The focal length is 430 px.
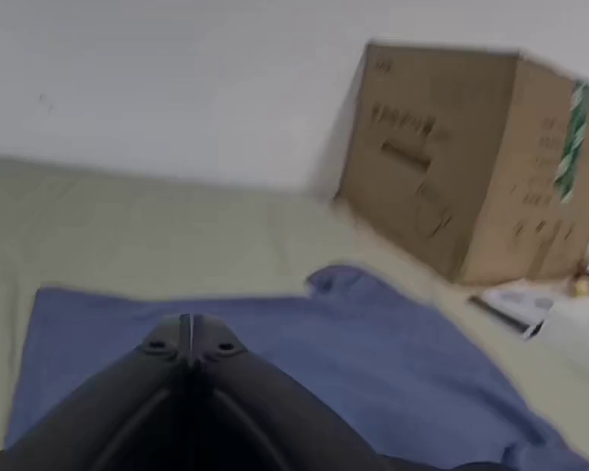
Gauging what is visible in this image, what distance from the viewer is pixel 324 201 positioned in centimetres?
140.1

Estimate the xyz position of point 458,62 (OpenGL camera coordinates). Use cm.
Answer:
(40.2, 37.7, -93.1)

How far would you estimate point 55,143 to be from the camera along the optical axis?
3.415 ft

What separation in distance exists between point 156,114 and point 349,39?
62.8cm

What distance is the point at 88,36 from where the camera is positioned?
0.96 metres

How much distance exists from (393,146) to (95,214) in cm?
80.2

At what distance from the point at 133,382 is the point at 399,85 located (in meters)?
1.20

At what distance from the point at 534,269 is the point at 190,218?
0.84 meters

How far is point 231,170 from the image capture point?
4.138ft

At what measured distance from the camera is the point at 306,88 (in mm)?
1246

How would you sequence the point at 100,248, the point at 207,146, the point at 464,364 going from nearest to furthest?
the point at 464,364
the point at 100,248
the point at 207,146

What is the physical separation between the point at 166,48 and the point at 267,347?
0.85 metres

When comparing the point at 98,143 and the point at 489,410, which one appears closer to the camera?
the point at 489,410

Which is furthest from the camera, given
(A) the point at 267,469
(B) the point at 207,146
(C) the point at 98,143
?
(B) the point at 207,146

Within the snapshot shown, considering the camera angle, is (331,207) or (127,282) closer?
(127,282)

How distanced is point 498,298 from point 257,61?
879 mm

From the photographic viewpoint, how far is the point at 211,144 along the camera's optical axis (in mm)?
1207

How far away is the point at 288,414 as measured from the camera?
0.08 meters

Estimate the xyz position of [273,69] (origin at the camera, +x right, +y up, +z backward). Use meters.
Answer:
(-0.052, 0.475, -1.184)

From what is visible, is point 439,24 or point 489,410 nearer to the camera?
point 489,410

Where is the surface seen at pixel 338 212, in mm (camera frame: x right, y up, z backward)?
(131, 66, -1310)

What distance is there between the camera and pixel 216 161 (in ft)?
4.04

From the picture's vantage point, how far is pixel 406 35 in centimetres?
129.4
